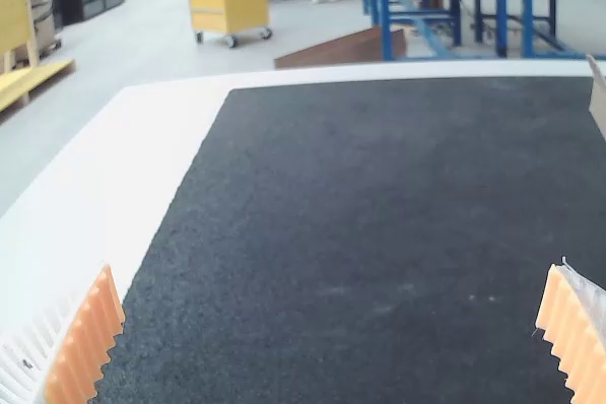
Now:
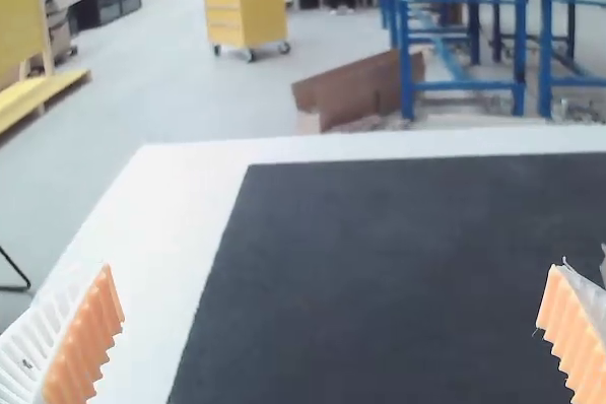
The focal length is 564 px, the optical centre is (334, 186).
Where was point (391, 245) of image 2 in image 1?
[376, 141]
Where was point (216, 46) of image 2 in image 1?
[199, 33]
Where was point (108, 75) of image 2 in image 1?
[92, 65]
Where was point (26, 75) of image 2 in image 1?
[11, 67]
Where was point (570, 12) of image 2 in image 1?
out of view
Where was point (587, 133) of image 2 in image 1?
[567, 64]
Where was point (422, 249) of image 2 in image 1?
[408, 143]
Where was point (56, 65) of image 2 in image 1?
[40, 58]
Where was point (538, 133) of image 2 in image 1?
[519, 63]
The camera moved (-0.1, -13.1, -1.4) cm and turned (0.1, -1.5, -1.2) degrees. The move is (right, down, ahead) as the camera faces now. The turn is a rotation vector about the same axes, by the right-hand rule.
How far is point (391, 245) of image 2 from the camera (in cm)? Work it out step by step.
In image 1: (376, 141)
Lens distortion: small
Without the rotation = (376, 141) rotated by (-0.1, 1.5, 1.2) degrees = (392, 143)
Shift in y = 143 - 245 = -102 px
Pixels from centre = 143 - 186 = -43 px
Depth = (focal length * move down - pixels from centre * move ahead) / shift = (564 * (-13.1) - (-43) * (-1.4)) / (-102) = (-7388.4 - 60.2) / (-102) = -7448.6 / (-102) = 73.0 cm
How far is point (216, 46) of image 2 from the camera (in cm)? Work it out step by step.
In image 1: (199, 33)
Lens distortion: too large to triangulate
Estimated depth ≈ 482.8 cm
